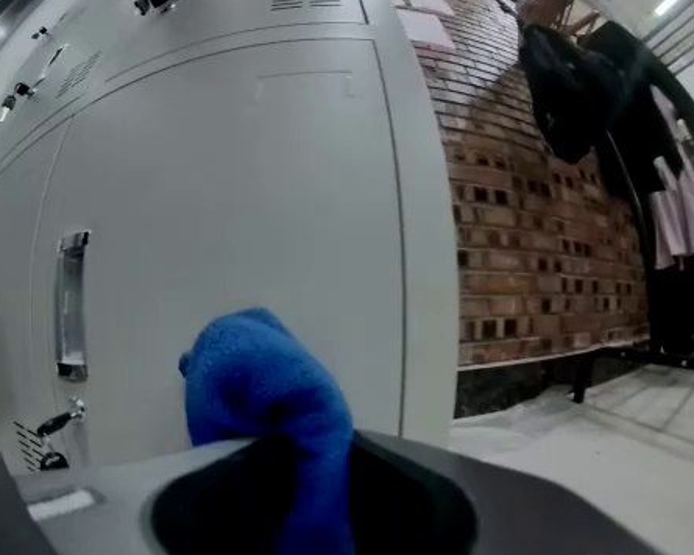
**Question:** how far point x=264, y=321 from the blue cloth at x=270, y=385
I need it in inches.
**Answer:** 1.2in.

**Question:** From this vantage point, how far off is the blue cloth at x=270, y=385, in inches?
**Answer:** 3.1in.

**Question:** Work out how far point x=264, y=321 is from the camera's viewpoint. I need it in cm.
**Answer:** 10.0cm.

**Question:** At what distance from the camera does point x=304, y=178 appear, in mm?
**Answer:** 124mm.

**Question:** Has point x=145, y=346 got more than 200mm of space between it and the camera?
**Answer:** No.

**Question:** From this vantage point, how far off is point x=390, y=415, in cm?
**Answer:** 10.8cm.

